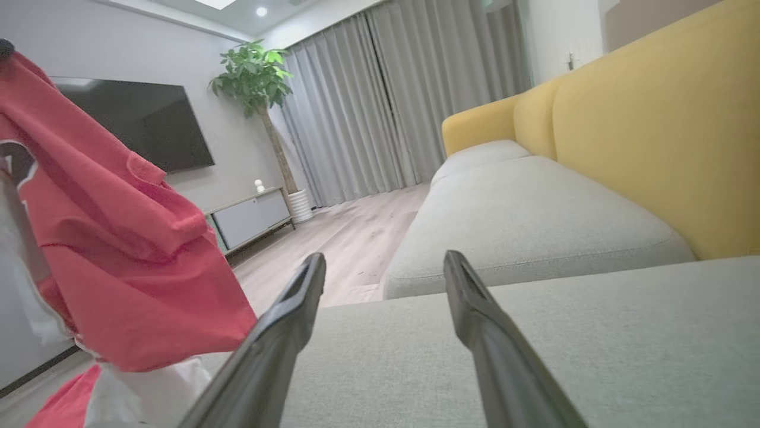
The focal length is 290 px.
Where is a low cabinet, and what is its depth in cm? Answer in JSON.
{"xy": [250, 217], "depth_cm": 258.6}
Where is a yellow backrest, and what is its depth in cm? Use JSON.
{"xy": [653, 130], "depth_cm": 55.6}
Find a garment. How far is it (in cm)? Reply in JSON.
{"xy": [119, 250], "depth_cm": 20.8}
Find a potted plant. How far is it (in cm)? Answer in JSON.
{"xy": [255, 76], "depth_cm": 295.3}
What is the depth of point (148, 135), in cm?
214.3
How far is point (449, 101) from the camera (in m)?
3.270
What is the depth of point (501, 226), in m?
0.628
